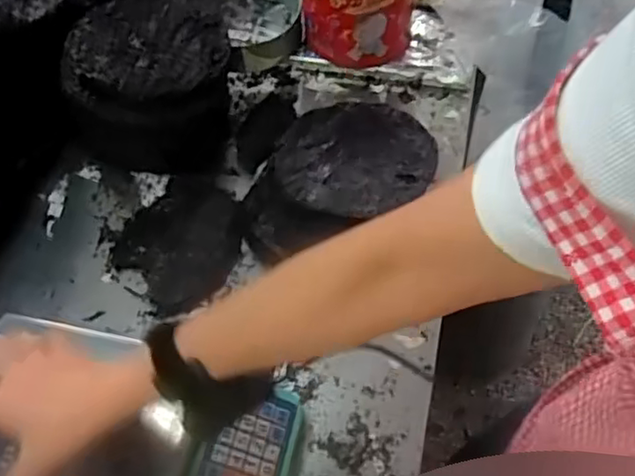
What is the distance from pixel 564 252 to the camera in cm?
25.6

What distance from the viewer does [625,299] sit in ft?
0.787

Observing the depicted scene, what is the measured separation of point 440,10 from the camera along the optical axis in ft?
3.163

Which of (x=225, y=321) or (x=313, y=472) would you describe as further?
(x=313, y=472)

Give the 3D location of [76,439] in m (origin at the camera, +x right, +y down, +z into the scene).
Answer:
(-0.170, 0.142, 0.448)

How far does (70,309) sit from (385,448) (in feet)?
1.317

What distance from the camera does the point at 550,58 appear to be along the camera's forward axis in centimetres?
77.2

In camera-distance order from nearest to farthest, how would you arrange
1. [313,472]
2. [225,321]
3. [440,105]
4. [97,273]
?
[225,321] → [313,472] → [97,273] → [440,105]

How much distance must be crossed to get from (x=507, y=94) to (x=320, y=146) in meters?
0.246

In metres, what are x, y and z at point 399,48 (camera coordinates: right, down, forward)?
(0.120, -0.276, 0.916)

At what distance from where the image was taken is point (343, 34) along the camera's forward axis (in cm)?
86.1

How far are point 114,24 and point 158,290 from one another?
0.360 meters

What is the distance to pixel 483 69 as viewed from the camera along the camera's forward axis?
927 mm

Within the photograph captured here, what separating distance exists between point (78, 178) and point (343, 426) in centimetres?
48.7

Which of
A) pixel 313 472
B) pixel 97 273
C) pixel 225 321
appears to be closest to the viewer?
pixel 225 321

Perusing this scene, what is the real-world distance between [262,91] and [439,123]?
0.876 ft

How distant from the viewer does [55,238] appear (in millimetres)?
819

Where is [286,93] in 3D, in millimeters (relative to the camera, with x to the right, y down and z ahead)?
(-44, -211, 924)

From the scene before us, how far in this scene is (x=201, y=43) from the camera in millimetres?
829

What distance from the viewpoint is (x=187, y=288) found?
756 mm

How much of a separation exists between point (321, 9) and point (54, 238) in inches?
18.38

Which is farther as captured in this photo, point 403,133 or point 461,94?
point 461,94

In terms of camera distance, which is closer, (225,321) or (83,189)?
(225,321)
